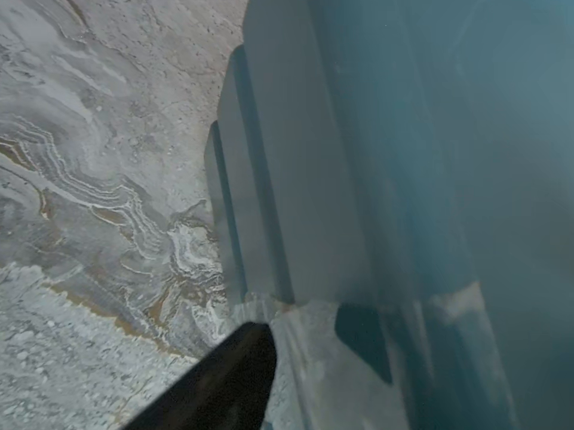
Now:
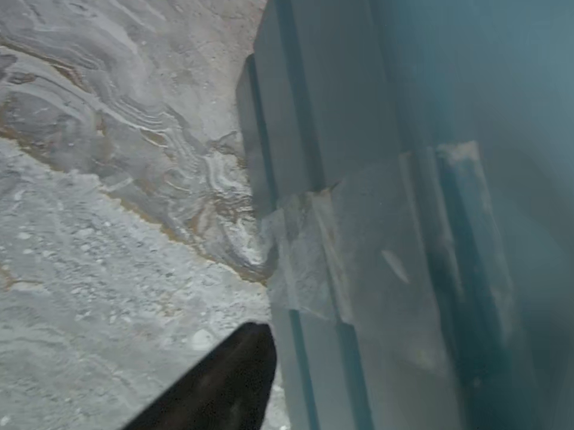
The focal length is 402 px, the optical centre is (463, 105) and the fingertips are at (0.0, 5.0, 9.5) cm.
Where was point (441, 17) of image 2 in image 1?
[429, 108]
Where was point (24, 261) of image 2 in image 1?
out of view
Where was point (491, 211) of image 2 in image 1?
[503, 378]
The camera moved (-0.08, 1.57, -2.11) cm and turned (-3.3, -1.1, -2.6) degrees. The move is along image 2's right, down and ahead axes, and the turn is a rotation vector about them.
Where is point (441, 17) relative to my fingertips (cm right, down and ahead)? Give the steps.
Same point in image 1: (429, 108)
Lens distortion: small, but non-square pixels can throw off triangulation
Depth by eye ≈ 9.5 cm
Right of the camera ≈ -0.5 cm
Down from the camera ≈ -1.9 cm
Offset = (right, down, depth) − fingertips = (-0.5, -1.9, 9.5) − (0.0, 5.0, 9.5) = (-0.5, -6.9, 0.0) cm
Would the fingertips close on that exact spot? no
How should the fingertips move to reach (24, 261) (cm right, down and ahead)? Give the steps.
Same point in image 1: out of view, so can't triangulate
Depth by eye ≈ 19.7 cm
Right of the camera ≈ -21.6 cm
Down from the camera ≈ 7.2 cm
Offset = (right, down, depth) − fingertips = (-21.6, 7.2, 19.7) − (0.0, 5.0, 9.5) = (-21.6, 2.2, 10.2) cm
Would the fingertips close on that exact spot? no
